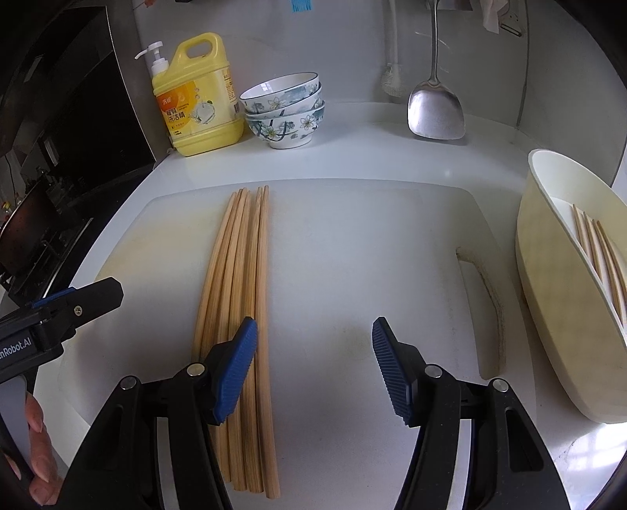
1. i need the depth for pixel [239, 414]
10 cm
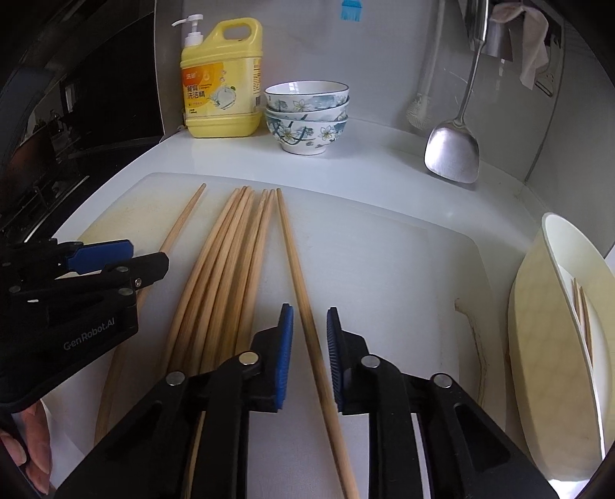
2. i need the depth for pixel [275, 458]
8 cm
